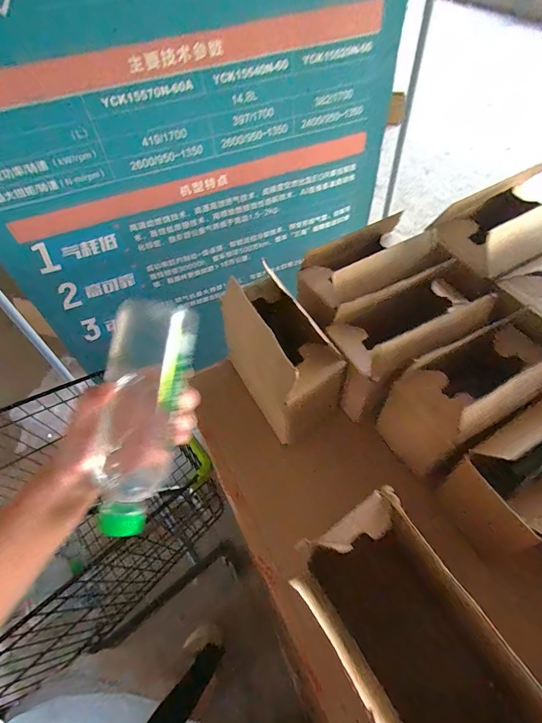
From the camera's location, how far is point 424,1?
0.625 metres

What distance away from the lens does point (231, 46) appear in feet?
1.899

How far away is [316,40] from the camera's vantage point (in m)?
0.623

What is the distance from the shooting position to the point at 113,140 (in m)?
0.608

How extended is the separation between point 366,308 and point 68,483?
1.325ft

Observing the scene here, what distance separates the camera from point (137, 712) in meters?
0.373

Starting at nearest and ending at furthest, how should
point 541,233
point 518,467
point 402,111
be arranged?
point 518,467
point 541,233
point 402,111

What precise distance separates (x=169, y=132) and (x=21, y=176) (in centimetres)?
25.1

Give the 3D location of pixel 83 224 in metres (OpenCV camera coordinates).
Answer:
(-0.345, -0.252, 0.694)

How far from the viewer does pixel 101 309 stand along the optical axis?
84.2cm

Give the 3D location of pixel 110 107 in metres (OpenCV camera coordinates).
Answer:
(-0.243, -0.385, 0.570)

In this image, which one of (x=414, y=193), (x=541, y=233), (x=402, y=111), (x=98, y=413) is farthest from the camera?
(x=414, y=193)

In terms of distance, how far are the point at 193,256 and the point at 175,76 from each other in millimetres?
320

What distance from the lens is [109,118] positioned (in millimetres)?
581

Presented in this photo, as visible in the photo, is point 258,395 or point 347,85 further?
point 347,85

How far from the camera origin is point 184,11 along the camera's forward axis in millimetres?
589

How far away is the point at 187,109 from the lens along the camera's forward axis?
61.5cm

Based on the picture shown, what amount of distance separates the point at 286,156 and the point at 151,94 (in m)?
0.263

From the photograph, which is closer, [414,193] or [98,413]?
[98,413]

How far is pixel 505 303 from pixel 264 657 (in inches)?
39.31

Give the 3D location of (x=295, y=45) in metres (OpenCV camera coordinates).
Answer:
(0.040, -0.515, 0.613)

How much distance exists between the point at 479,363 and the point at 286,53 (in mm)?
577

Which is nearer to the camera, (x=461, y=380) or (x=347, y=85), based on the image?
(x=461, y=380)
